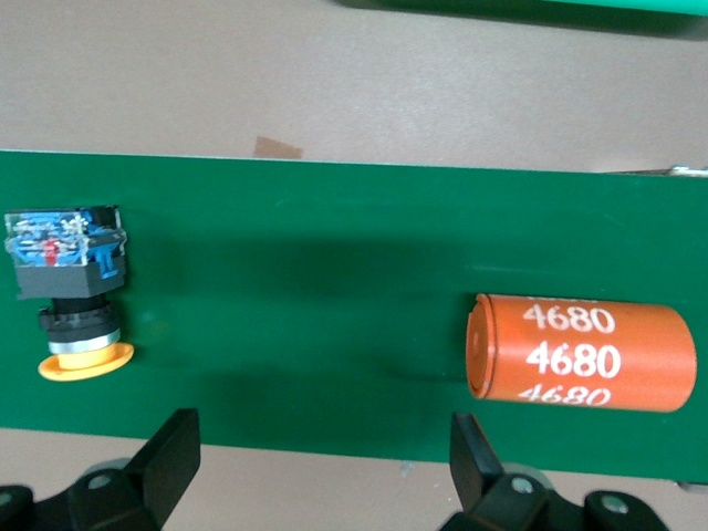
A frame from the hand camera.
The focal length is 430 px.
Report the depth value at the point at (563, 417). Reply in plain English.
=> The distance from the camera to the point at (563, 417) is 207 millimetres.
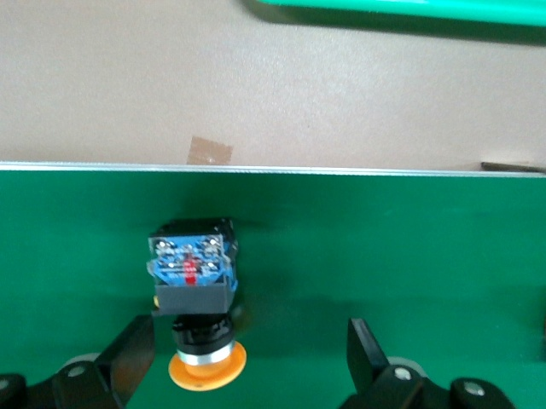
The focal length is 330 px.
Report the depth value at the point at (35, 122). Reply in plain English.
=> The distance from the camera to the point at (35, 122) is 228 millimetres.
